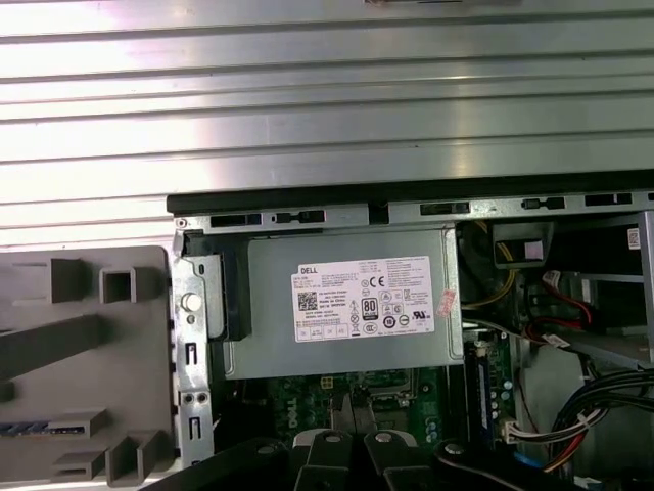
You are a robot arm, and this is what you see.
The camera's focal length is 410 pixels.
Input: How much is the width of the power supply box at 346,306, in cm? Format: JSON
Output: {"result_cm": 7.6}
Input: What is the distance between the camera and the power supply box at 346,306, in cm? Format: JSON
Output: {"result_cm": 22.4}
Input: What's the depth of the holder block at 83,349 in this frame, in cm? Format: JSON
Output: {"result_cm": 34.9}
